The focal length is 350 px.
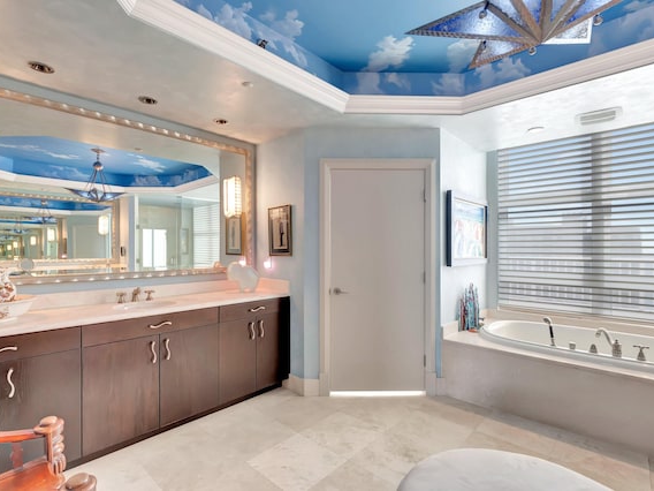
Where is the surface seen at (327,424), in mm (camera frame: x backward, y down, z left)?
(-2567, 1300, -3)

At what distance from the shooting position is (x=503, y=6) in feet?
5.21

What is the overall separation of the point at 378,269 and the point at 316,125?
1.36 meters

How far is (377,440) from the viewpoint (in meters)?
2.35

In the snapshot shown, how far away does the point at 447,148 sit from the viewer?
10.6 ft

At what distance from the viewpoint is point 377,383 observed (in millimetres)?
3095

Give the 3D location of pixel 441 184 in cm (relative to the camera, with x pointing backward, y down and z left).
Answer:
(-314, -53, -101)

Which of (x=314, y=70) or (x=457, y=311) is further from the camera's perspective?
(x=457, y=311)

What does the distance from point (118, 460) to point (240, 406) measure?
3.10 feet

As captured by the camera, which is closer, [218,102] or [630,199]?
[218,102]

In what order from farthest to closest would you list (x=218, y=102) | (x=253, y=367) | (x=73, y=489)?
(x=253, y=367) > (x=218, y=102) > (x=73, y=489)

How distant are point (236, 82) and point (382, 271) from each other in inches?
73.8

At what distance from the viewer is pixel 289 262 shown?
129 inches

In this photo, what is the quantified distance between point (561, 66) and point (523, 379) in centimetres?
221

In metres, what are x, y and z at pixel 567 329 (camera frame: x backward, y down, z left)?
(-3.32, 0.77, -2.21)

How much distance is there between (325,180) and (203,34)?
152 cm

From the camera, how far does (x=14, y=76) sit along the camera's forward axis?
213 cm

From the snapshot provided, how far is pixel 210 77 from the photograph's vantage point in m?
2.17

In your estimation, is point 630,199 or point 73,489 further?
point 630,199

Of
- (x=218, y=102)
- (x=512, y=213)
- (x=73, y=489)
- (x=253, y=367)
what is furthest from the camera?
(x=512, y=213)

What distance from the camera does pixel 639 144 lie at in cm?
315

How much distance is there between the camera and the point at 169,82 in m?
2.23

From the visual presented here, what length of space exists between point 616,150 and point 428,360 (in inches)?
99.5
